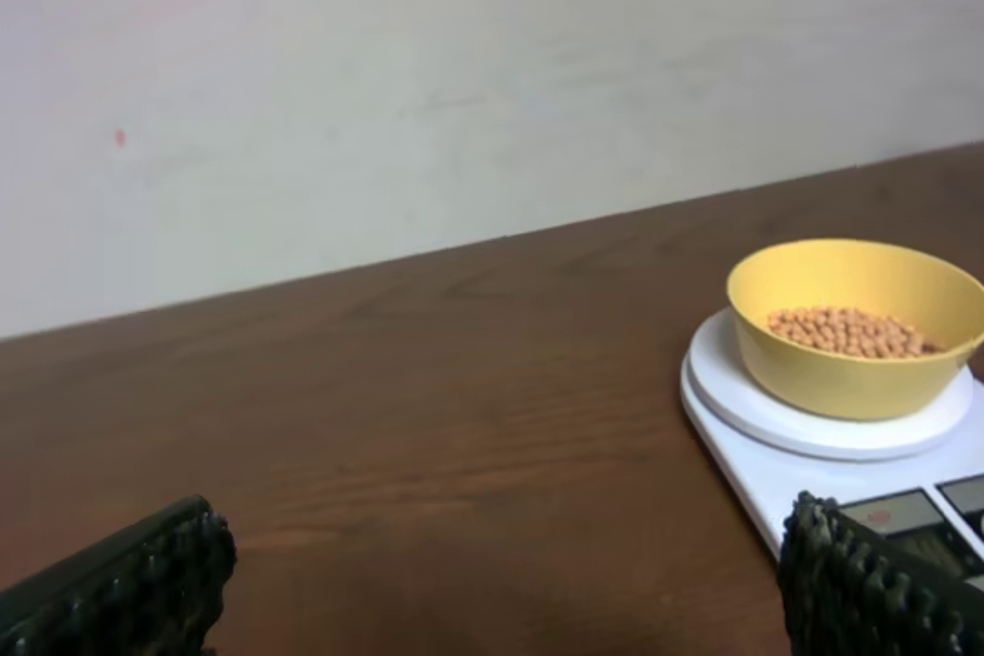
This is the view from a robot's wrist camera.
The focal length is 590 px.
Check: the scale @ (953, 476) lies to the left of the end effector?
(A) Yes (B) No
(B) No
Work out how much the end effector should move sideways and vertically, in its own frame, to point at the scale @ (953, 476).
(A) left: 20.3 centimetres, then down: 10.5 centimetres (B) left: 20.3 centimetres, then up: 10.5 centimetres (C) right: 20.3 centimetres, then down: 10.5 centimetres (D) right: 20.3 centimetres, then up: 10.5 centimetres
(C) right: 20.3 centimetres, then down: 10.5 centimetres
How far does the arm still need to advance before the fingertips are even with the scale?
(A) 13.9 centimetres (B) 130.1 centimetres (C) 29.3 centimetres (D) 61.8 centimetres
(A) 13.9 centimetres
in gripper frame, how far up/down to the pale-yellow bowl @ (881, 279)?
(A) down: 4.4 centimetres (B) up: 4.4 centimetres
(A) down: 4.4 centimetres
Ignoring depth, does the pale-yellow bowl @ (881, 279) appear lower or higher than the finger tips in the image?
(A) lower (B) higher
(B) higher
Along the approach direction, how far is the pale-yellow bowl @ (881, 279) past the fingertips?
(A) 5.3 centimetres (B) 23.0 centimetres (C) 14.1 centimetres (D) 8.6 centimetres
(B) 23.0 centimetres
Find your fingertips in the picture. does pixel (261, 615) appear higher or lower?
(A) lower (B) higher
(A) lower
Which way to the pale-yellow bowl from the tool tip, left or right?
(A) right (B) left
(A) right
